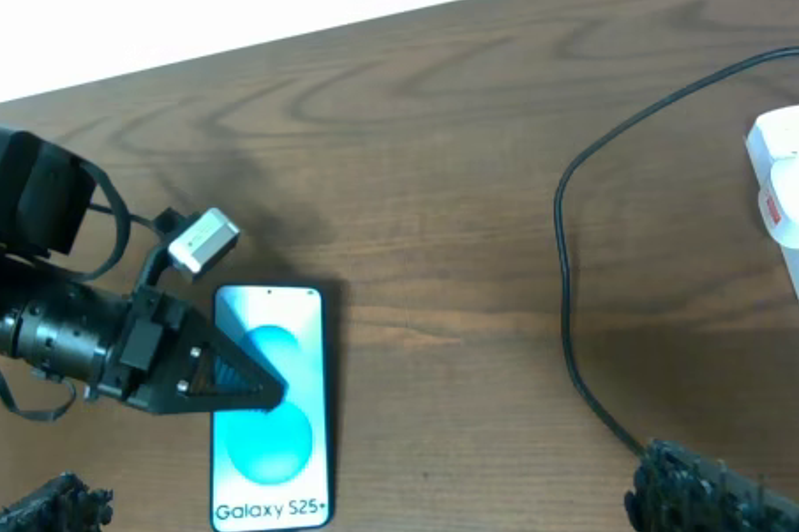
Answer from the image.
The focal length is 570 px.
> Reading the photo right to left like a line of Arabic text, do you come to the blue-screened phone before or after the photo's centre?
after
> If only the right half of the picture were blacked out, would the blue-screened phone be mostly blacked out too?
no
